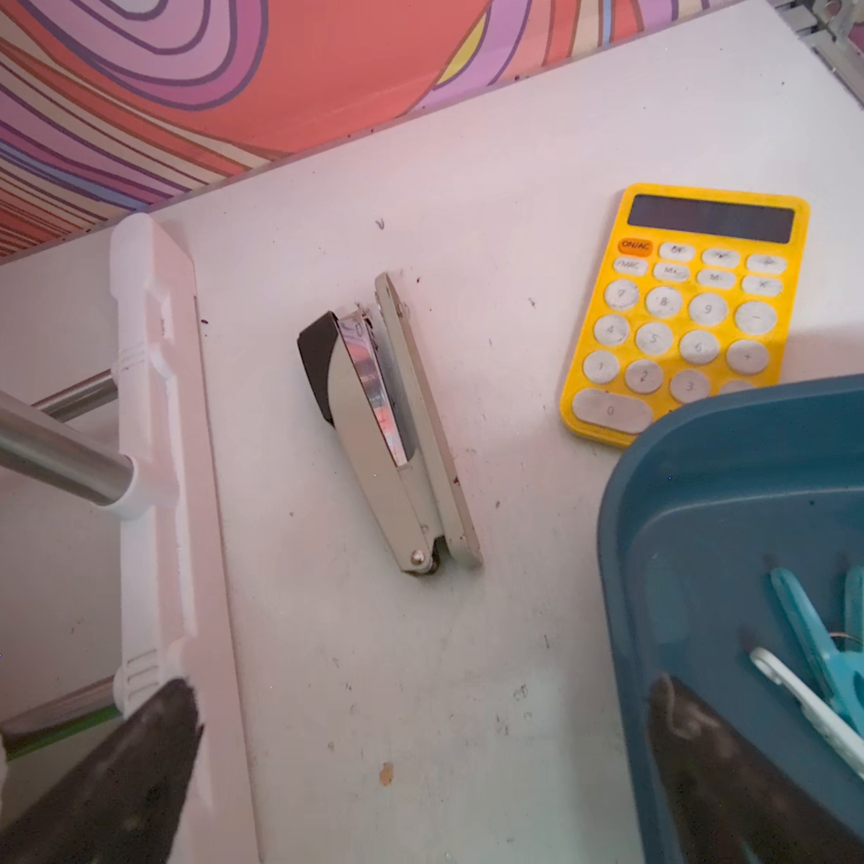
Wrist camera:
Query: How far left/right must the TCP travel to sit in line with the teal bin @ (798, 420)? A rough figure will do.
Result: Roughly 5 inches right.
